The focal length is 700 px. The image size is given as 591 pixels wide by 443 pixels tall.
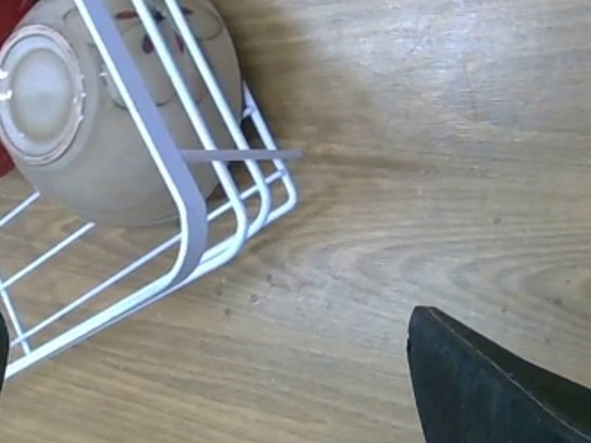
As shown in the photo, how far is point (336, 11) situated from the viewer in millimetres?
286

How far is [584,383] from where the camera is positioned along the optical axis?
0.855ft

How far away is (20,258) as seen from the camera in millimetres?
403

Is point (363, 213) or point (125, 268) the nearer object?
point (363, 213)

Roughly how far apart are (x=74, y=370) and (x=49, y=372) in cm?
2.3

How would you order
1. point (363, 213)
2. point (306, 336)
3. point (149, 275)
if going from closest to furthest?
point (363, 213), point (306, 336), point (149, 275)

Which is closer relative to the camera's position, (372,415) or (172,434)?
(372,415)

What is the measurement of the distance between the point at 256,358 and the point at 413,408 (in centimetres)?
7.7

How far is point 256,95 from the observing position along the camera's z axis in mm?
311

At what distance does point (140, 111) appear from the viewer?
7.67 inches

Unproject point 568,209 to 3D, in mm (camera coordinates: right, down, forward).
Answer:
(95, -4, 255)

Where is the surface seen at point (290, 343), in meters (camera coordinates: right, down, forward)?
(-0.003, 0.056, 0.320)

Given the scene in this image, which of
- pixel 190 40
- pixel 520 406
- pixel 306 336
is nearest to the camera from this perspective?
pixel 520 406

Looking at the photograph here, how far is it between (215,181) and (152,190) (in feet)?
0.105

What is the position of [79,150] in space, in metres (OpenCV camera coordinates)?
(-0.080, -0.026, 0.255)

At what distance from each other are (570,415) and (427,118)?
0.645ft

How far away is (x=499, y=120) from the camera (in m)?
0.262

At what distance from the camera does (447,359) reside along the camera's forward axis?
12.4 centimetres

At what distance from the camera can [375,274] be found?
11.58 inches

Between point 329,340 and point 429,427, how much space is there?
175 mm

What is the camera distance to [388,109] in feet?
0.923

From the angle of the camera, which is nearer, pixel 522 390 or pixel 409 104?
pixel 522 390

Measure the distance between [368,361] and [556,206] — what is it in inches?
3.94
